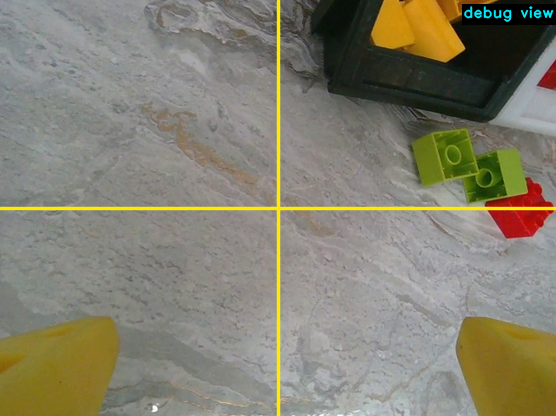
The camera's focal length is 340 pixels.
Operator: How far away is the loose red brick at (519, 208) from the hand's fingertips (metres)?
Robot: 0.216m.
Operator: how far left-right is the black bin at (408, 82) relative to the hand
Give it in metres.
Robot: Right by 0.070m.
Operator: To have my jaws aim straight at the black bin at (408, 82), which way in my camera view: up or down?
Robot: Up.
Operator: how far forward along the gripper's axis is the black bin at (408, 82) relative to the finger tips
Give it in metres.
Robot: 0.140m.
